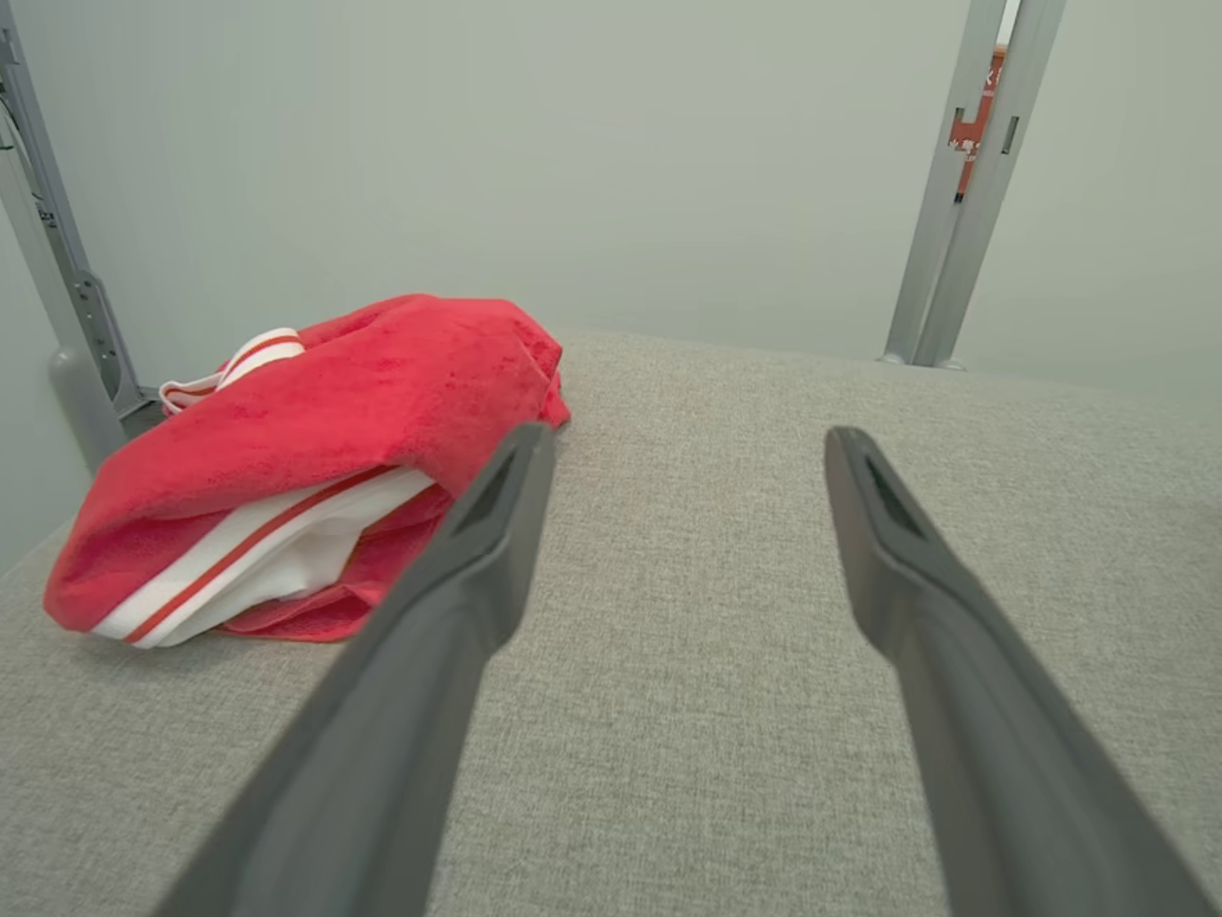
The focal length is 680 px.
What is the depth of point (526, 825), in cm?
18.8
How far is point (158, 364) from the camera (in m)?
0.88
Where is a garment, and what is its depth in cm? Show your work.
Location: (263, 510)
Edge pixels: (125, 641), (468, 300)
Size in the image = sqrt((468 - 125)^2 + (641 - 300)^2) = 484 px
Physical size ≈ 16.3 cm
Depth = focal length * physical size / size in the image = 680 * 16.3 / 484 = 22.9 cm
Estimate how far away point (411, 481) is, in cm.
24.1
